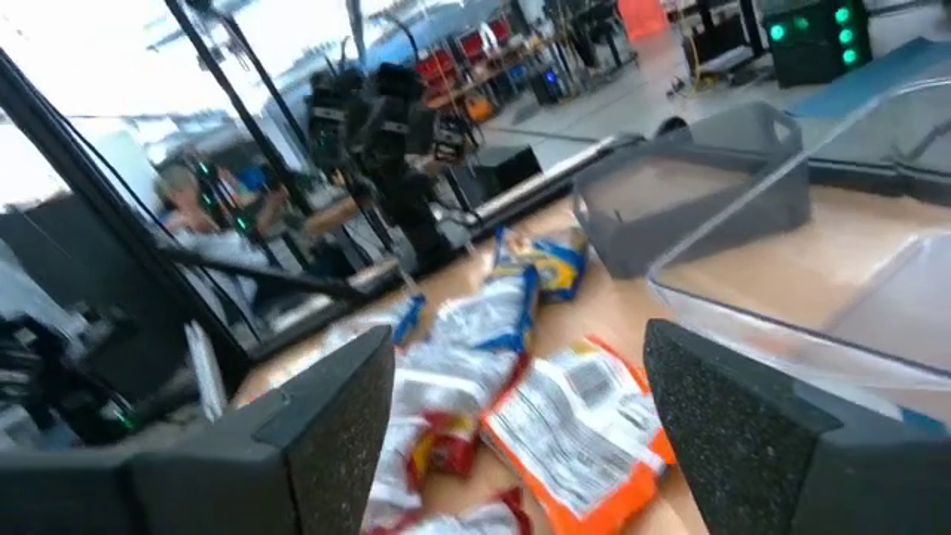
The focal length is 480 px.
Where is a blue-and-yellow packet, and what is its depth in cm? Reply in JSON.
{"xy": [553, 251], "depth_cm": 51.8}
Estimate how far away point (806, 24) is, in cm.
309.8
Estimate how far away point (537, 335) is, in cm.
46.2
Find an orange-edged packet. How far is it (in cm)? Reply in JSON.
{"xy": [572, 428], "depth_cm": 30.1}
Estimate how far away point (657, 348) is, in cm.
9.9
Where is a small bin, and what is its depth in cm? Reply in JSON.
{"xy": [659, 186], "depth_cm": 51.9}
